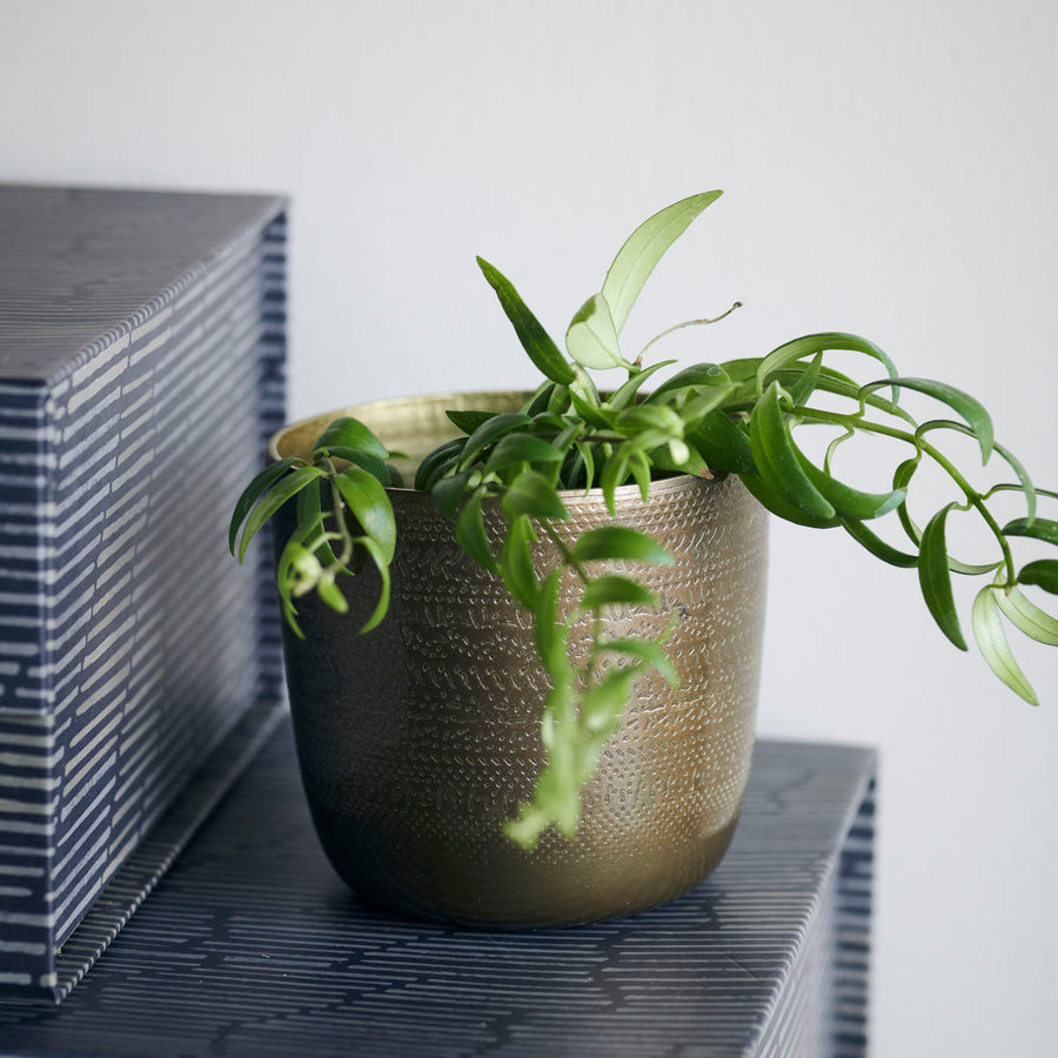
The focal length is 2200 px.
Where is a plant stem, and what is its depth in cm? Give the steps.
Position in the image: (932, 454)
Edge pixels: (796, 407), (1012, 555)
Size in pixels = sqrt((1012 - 796)^2 + (555 - 407)^2) = 262 px
Physical size: about 7.1 cm
Depth = focal length * physical size / size in pixels = 2200 * 7.1 / 262 = 59.6 cm
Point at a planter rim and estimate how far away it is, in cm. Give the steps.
Position in the image: (482, 400)
Edge pixels: (285, 424), (718, 481)
Size in pixels = sqrt((718 - 285)^2 + (481 - 424)^2) = 437 px
Physical size: about 13.1 cm
Depth = focal length * physical size / size in pixels = 2200 * 13.1 / 437 = 65.9 cm
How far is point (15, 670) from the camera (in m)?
0.593
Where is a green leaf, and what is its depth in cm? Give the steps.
Position in the image: (938, 577)
Edge pixels: (930, 519), (959, 649)
Size in pixels = sqrt((959 - 930)^2 + (649 - 519)^2) = 133 px
Physical size: about 3.6 cm
Depth = focal length * physical size / size in pixels = 2200 * 3.6 / 133 = 59.5 cm
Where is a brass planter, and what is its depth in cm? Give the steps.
Position in the image: (482, 695)
Edge pixels: (299, 756), (759, 653)
Size in pixels = sqrt((759 - 299)^2 + (756 - 653)^2) = 471 px
Physical size: about 13.4 cm
Depth = focal length * physical size / size in pixels = 2200 * 13.4 / 471 = 62.6 cm
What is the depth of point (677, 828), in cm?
63.5
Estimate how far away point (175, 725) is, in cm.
72.6
